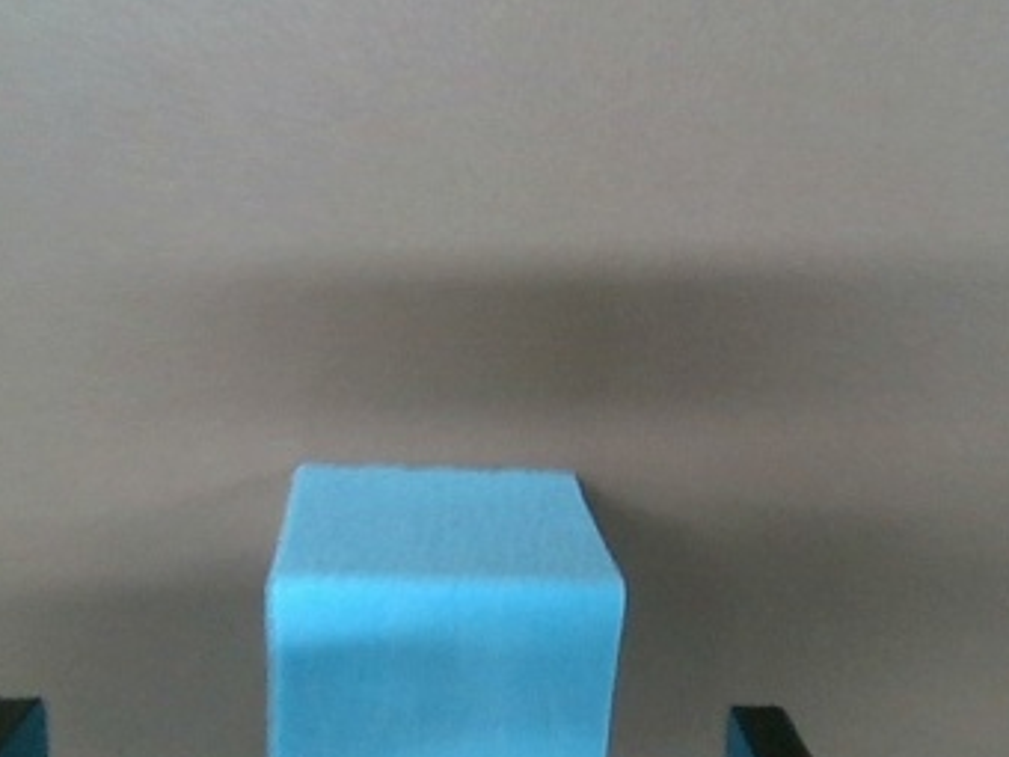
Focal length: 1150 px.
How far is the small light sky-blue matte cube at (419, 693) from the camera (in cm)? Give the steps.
Physical size ≈ 5.6 cm
Endpoints: (272, 690), (610, 697)
Size in the image = √((610 − 272)² + (697 − 690)²) = 338 px
Distance from the camera = focal length × physical size / size in the image = 1150 × 5.6 / 338 = 19.1 cm
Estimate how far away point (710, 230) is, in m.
0.235
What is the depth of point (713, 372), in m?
0.241
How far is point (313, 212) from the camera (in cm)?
23.1
